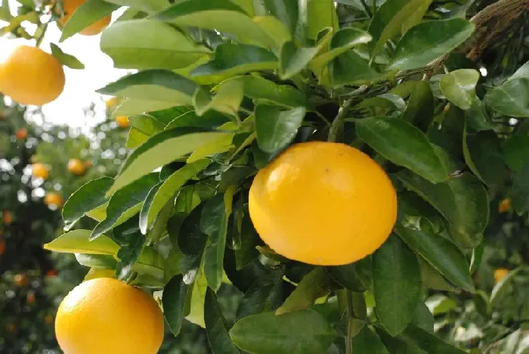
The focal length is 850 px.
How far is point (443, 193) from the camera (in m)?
0.643
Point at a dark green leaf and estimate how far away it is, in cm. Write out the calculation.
Position in the image: (395, 284)
Edges: (394, 235), (396, 334)
Size in pixels = sqrt((396 - 394)**2 + (334 - 235)**2) = 99 px
True size ~ 7.8 cm
Depth = focal length * true size / size in pixels = 850 * 7.8 / 99 = 67.0 cm
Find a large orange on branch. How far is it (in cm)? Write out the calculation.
Position in the image: (323, 203)
Edges: (249, 199), (396, 209)
Size in pixels = sqrt((396 - 249)**2 + (209 - 199)**2) = 147 px
True size ~ 10.1 cm
Depth = focal length * true size / size in pixels = 850 * 10.1 / 147 = 58.4 cm
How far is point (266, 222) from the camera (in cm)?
59.1
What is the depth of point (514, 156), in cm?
72.6
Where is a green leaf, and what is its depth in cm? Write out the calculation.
Position in the image: (162, 152)
Edges: (107, 193), (224, 132)
Size in pixels = sqrt((224 - 107)**2 + (193 - 132)**2) = 132 px
True size ~ 8.9 cm
Depth = focal length * true size / size in pixels = 850 * 8.9 / 132 = 57.3 cm
